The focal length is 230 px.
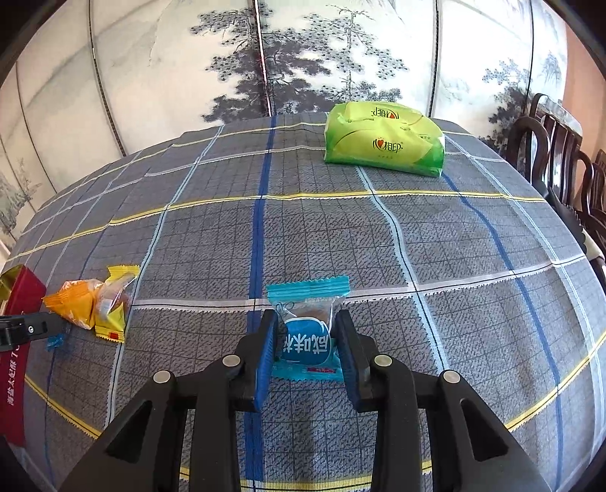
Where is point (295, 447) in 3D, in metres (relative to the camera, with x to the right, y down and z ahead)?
(-0.004, 0.093, 0.085)

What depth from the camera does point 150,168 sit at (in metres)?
0.302

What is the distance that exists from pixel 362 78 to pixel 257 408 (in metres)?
0.677

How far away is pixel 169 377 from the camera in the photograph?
63 mm

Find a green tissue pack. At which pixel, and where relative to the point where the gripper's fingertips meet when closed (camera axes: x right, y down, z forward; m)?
(383, 140), offset (0.080, -0.155, 0.079)

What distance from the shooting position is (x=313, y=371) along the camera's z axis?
0.343 ft

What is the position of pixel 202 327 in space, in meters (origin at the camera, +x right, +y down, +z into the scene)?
(-0.063, 0.044, 0.131)

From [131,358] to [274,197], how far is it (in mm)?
181

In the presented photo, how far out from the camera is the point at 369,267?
0.504 ft

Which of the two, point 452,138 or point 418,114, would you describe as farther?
point 452,138

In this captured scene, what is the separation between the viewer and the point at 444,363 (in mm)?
105

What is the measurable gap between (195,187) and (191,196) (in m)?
0.021

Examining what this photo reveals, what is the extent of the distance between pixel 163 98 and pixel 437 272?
2.316ft

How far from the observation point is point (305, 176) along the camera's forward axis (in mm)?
232

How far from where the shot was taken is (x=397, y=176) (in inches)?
8.95

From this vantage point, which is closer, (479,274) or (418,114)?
(479,274)

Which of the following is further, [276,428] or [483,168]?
[483,168]

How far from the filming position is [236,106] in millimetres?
488

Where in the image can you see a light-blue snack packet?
[309,344]
